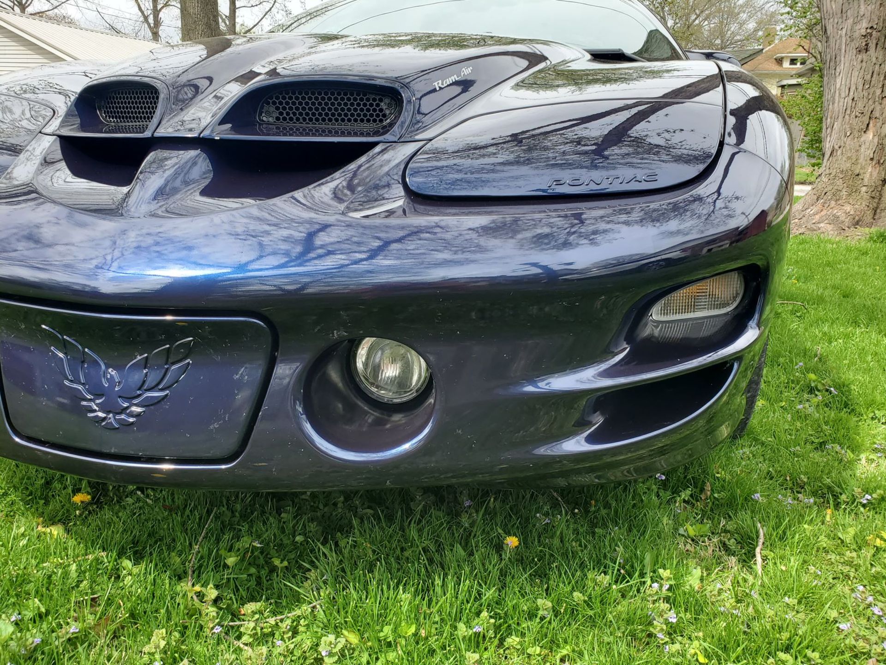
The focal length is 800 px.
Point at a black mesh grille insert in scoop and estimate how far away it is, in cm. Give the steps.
Pixel: (328, 111)
Endpoints: (259, 111), (400, 110)
Apparent size = sqrt((400 - 259)**2 + (111 - 110)**2) = 141 px
Real size ~ 21.7 cm
Depth = focal length * real size / apparent size = 800 * 21.7 / 141 = 123.1 cm
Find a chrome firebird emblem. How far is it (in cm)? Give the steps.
Pixel: (116, 389)
Endpoints: (65, 380), (183, 375)
Apparent size = sqrt((183 - 65)**2 + (380 - 375)**2) = 118 px
Real size ~ 15.3 cm
Depth = focal length * real size / apparent size = 800 * 15.3 / 118 = 103.7 cm
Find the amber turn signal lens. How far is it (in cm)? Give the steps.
Pixel: (702, 299)
Endpoints: (650, 315), (743, 286)
Apparent size = sqrt((743 - 650)**2 + (315 - 286)**2) = 97 px
Real size ~ 13.0 cm
Depth = focal length * real size / apparent size = 800 * 13.0 / 97 = 107.2 cm
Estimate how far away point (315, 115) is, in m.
1.227
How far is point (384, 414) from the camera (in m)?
1.063
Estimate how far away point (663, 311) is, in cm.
105.0
